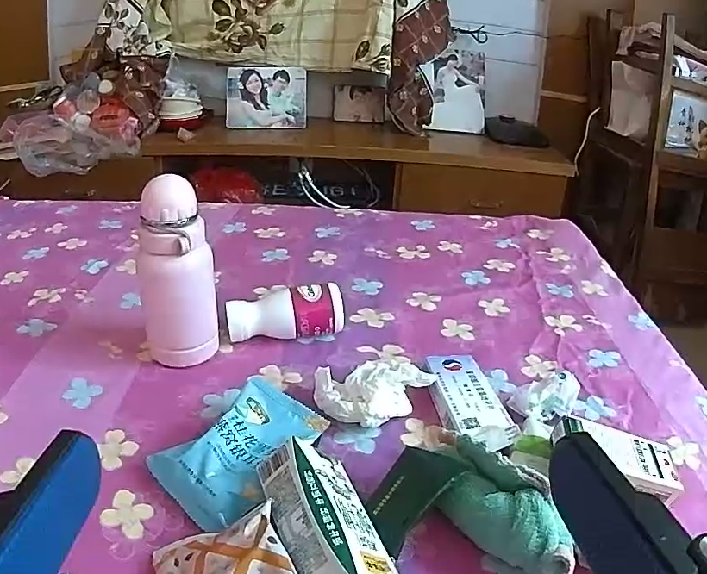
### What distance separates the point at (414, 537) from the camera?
About 12.3 inches

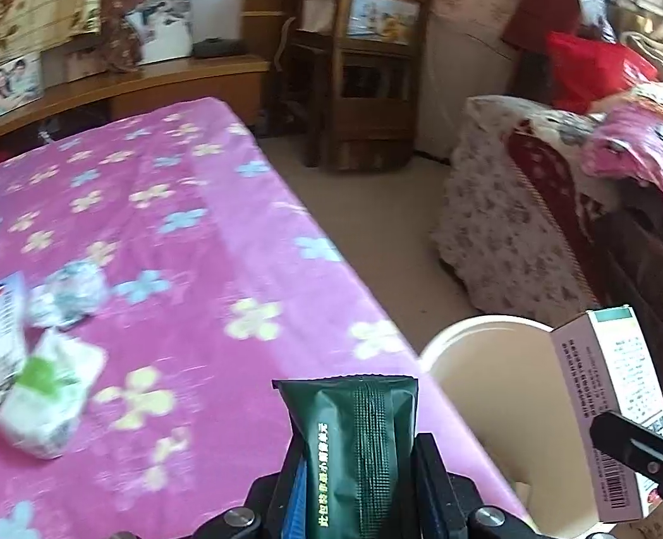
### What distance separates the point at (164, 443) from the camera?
About 7.1 inches

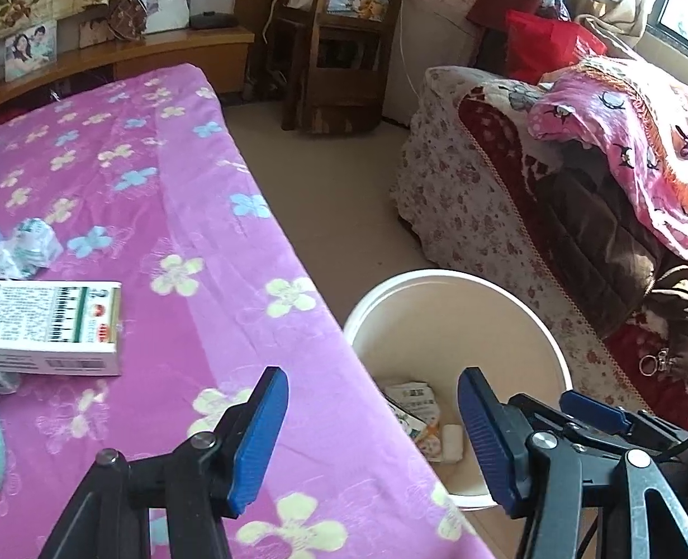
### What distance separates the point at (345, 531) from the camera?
About 5.3 inches

